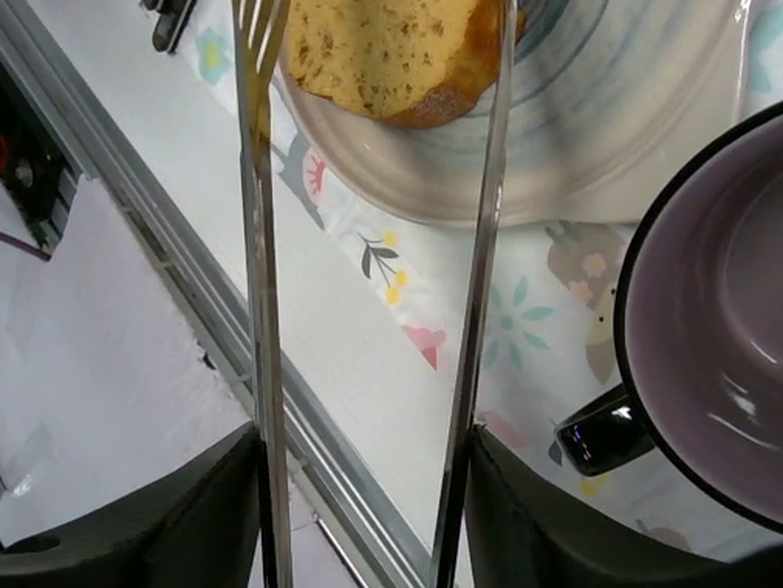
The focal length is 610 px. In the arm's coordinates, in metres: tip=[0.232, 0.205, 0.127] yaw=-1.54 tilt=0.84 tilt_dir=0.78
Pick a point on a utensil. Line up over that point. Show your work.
Utensil: at (749, 321)
Going straight down, the gripper lands at: (554, 342)
Gap right in the image ≈ 0.066 m
Gap up in the image ≈ 0.020 m
Image right, in the arm's axes = (cos(yaw), sin(yaw)) = (cos(-1.54), sin(-1.54)) = (0.031, -1.000)
Image up, in the arm's axes = (-sin(yaw), cos(yaw)) = (1.000, 0.031)
Move = gap right * image right + gap up * image up = 0.066 * (0.031, -1.000) + 0.020 * (1.000, 0.031) = (0.022, -0.065) m
Target = tip + move = (0.232, 0.205) + (0.022, -0.065) = (0.254, 0.140) m
Distance to move = sqrt(0.022^2 + (-0.065)^2) = 0.069 m
Lined up before the move (within 0.02 m)? 0.069 >= 0.02, so no
